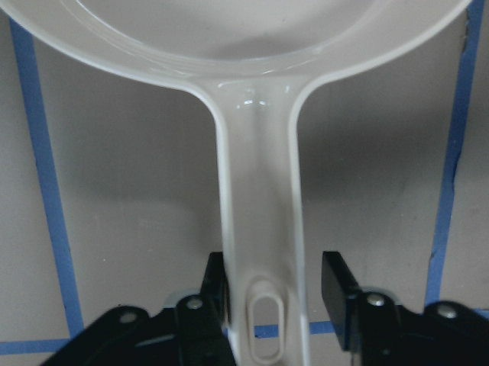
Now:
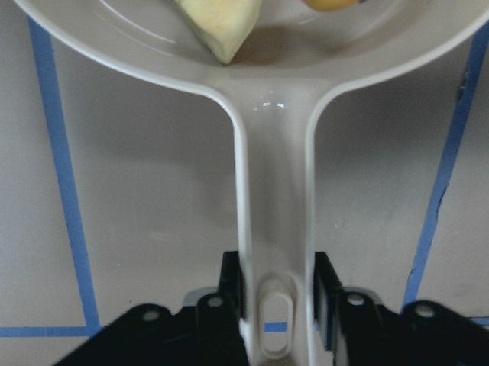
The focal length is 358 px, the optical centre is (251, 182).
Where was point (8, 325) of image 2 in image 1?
out of view
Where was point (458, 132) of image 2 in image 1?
[466, 90]
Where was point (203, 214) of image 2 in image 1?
[196, 196]
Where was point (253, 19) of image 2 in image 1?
out of view
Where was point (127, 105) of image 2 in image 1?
[109, 74]
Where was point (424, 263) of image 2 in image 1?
[445, 244]
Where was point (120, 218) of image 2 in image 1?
[105, 205]
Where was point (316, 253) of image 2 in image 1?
on the gripper
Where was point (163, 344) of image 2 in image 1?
on the gripper
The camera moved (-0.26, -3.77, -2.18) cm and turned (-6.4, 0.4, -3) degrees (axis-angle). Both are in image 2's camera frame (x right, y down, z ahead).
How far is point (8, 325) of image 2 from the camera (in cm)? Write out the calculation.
In image 1: out of view, so can't triangulate
Depth ≈ 25.6 cm
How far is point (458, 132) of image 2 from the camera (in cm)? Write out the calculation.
In image 1: (466, 90)
Lens distortion: small
Corrected for the turn = (466, 90) rotated by (6.4, -0.4, 3) degrees = (476, 58)
Disparity in y = 58 - 132 = -74 px
Pixels from centre = 58 - 182 = -124 px
Depth = (focal length × move down - pixels from centre × move ahead) / disparity = (358 × (-3.77) - (-124) × (-2.18)) / (-74) = (-1349.66 - 270.32) / (-74) = -1619.98 / (-74) = 21.9 cm
